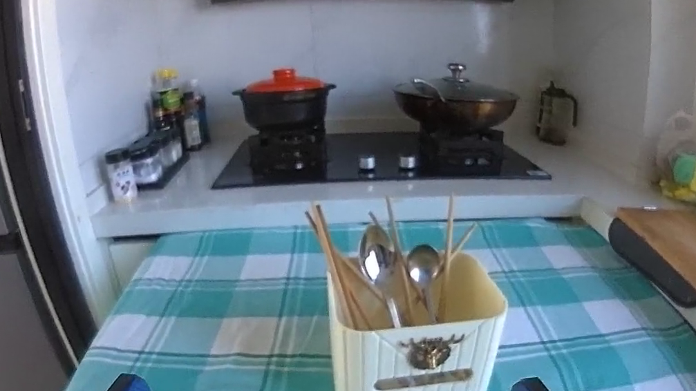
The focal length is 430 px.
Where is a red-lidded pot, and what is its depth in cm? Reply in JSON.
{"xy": [287, 101], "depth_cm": 91.8}
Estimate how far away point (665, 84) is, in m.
0.721
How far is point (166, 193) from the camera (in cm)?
87.4
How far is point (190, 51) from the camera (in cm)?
114.5
